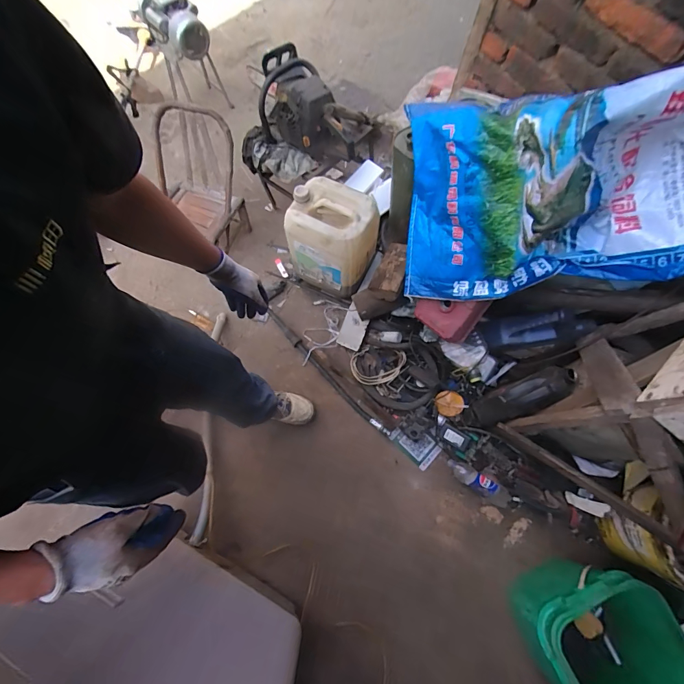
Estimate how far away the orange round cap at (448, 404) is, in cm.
127.9
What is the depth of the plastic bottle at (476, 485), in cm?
122.3
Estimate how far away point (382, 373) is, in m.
1.33
